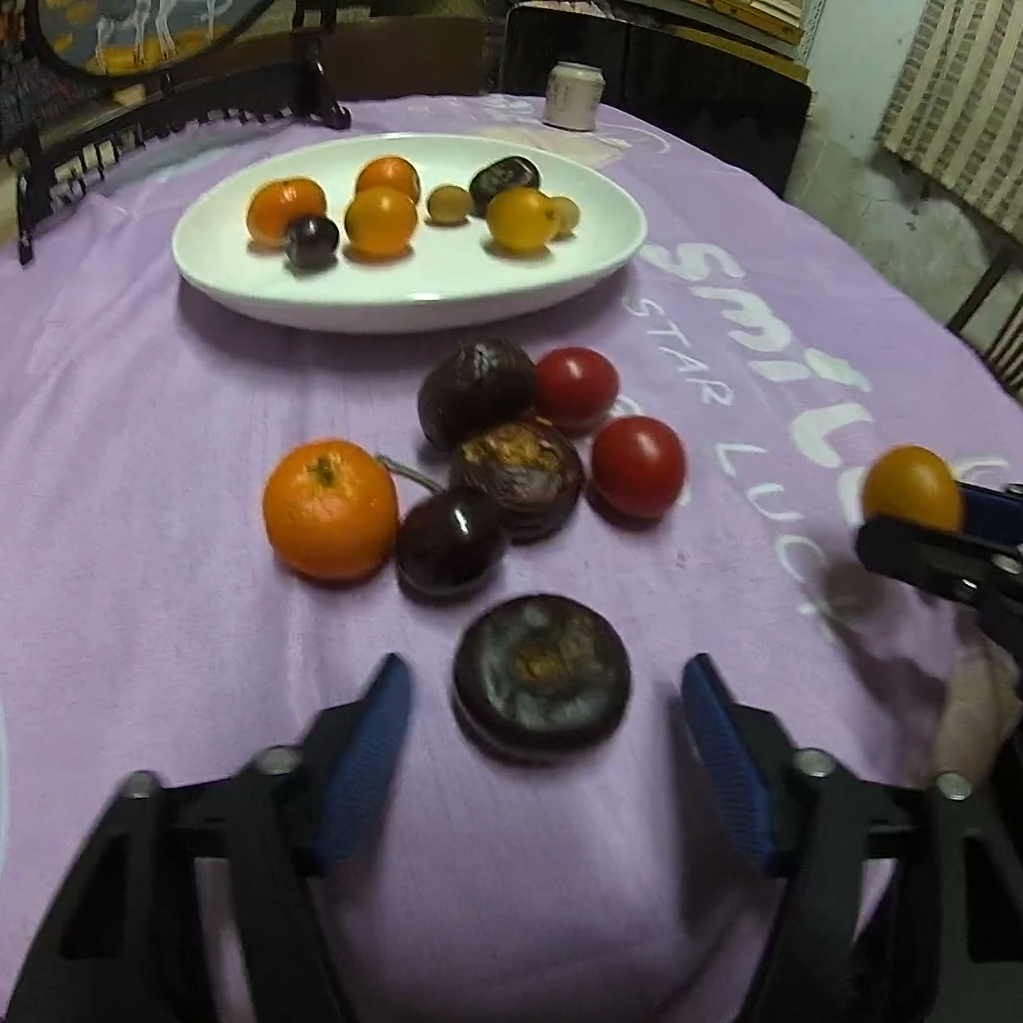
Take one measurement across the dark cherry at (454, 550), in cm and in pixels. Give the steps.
Real span ≈ 2.6 cm
Opposite edges: (405, 518), (490, 574)
Span in pixels = √((490 - 405)² + (574 - 518)²) = 102 px
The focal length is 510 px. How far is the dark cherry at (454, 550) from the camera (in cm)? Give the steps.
Distance from the camera = focal length × real span / span in pixels = 510 × 2.6 / 102 = 13.0 cm
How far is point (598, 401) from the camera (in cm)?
16.8
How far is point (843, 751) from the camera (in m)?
0.12
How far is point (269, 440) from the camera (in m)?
0.16
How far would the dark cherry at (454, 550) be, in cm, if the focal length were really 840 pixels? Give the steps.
Distance from the camera = focal length × real span / span in pixels = 840 × 2.6 / 102 = 21.4 cm
